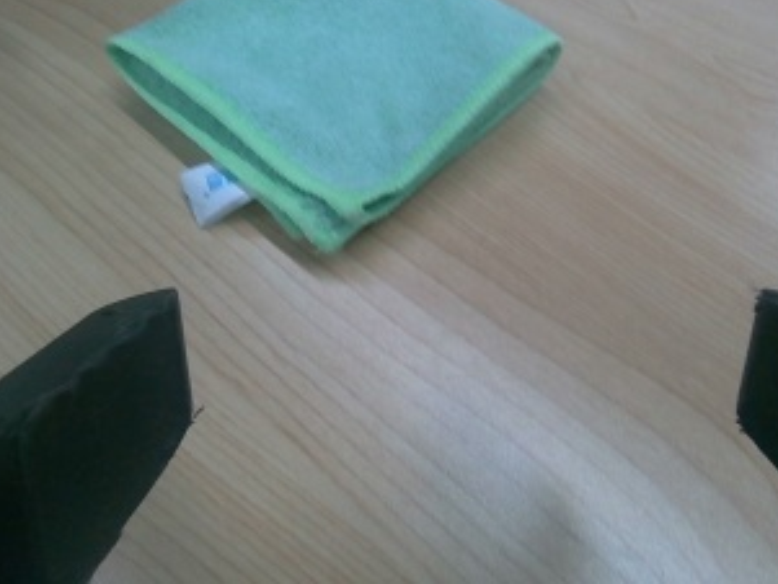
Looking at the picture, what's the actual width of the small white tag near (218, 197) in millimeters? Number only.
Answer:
18
